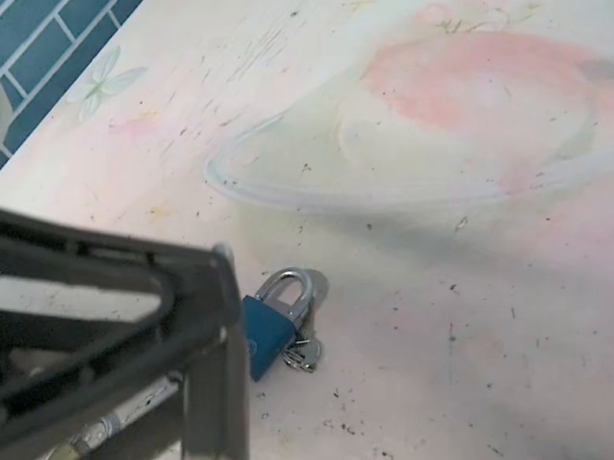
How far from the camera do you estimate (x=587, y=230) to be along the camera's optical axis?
0.27 metres

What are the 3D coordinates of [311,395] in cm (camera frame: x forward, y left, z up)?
(25.7, -0.2, -7.6)

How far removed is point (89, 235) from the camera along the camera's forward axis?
3.92 inches

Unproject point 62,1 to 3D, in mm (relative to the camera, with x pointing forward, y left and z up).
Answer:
(657, 302, 258)

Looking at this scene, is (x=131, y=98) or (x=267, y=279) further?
(x=131, y=98)

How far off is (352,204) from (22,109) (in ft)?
1.65

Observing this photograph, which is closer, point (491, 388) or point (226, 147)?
point (491, 388)

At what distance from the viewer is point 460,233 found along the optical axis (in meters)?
0.29

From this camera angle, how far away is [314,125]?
389 millimetres

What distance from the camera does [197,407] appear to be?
9.2 centimetres

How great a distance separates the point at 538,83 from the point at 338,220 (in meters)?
0.12

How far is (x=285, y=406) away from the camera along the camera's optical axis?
25.8 centimetres

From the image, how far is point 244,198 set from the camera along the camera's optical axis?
36.8 centimetres

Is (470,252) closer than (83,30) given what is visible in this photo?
Yes

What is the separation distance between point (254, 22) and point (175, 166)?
164 mm

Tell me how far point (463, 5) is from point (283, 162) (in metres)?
0.15

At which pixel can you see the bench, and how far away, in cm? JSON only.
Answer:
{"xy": [586, 404], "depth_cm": 21.8}

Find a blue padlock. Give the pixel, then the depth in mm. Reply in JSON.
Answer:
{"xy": [265, 337], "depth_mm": 271}

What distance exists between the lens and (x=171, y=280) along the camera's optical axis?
0.327 feet
